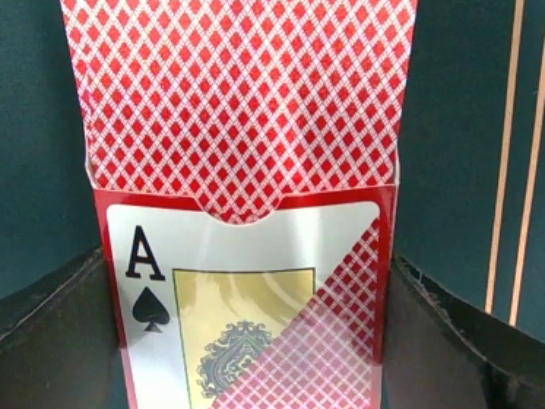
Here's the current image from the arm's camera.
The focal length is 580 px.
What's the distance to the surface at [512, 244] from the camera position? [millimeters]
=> 152 millimetres
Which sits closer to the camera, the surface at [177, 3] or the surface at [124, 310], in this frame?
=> the surface at [177, 3]
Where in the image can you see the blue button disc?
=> I can't spot any blue button disc.
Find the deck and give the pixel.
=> [246, 342]
